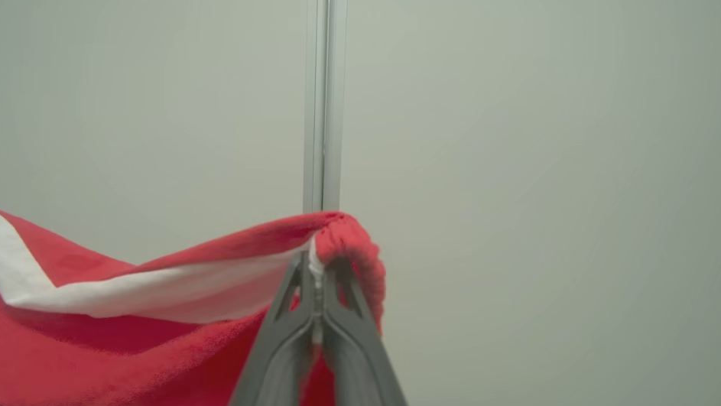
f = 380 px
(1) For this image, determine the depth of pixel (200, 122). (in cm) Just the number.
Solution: 73.4
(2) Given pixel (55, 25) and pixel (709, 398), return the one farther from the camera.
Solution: pixel (55, 25)
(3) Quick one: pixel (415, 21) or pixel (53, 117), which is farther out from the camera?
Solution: pixel (53, 117)
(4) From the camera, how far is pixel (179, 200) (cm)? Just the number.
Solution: 74.3
